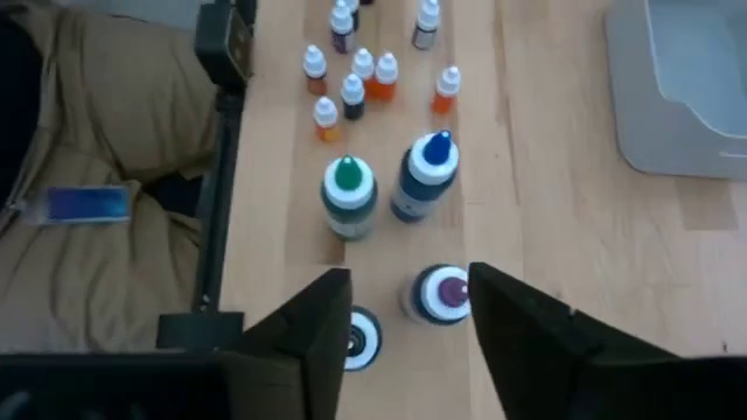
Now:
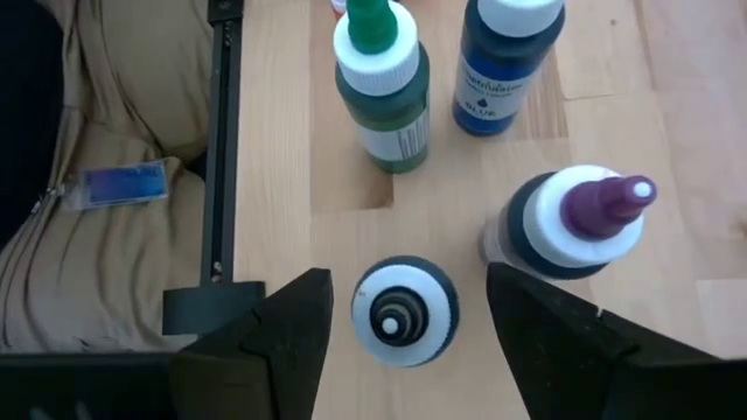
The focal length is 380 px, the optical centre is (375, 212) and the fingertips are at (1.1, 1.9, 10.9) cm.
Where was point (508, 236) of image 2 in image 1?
[413, 298]
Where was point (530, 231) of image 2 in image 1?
[423, 298]
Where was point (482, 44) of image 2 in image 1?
[410, 182]
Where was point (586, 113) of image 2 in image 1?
[476, 214]
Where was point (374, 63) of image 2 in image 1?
[347, 195]
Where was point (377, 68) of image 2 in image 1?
[349, 198]
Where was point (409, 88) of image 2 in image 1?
[365, 206]
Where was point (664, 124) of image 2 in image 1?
[521, 227]
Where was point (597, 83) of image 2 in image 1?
[483, 194]
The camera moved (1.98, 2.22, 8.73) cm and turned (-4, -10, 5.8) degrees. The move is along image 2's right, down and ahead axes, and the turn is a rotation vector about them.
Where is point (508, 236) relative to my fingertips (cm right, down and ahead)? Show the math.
Same point in image 1: (413, 298)
Lens distortion: small, but there's too little parallax to triangulate reliably
Depth ~ 12.1 cm
Right of the camera = (x - centre x) * depth / focal length = (508 - 375) * 12.1 / 380 = 4.2 cm
Down from the camera = (y - centre y) * depth / focal length = (236 - 212) * 12.1 / 380 = 0.8 cm
From the fingertips = (right, down, depth) - fingertips = (4.2, 0.8, 12.1) - (1.1, 1.9, 10.9) = (3.1, -1.1, 1.2) cm
Between the fingers? maybe
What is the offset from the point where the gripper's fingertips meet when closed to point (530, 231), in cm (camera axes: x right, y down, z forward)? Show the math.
Same point in image 1: (423, 298)
Lens distortion: small
Without the rotation = (423, 298) rotated by (4, 10, -5.8) degrees = (499, 265)
Parallax in y = 265 - 231 = 34 px
Pixels from centre = 265 - 212 = 53 px
Depth = (focal length * move down - pixels from centre * move ahead) / parallax = (380 * 2.22 - 53 * 8.73) / 34 = (843.6 - 462.69) / 34 = 380.91 / 34 = 11.2 cm
Right of the camera = (x - centre x) * depth / focal length = (530 - 375) * 11.2 / 380 = 4.6 cm
Down from the camera = (y - centre y) * depth / focal length = (231 - 212) * 11.2 / 380 = 0.6 cm
From the fingertips = (right, down, depth) - fingertips = (4.6, 0.6, 11.2) - (1.1, 1.9, 10.9) = (3.5, -1.3, 0.3) cm
Between the fingers? maybe
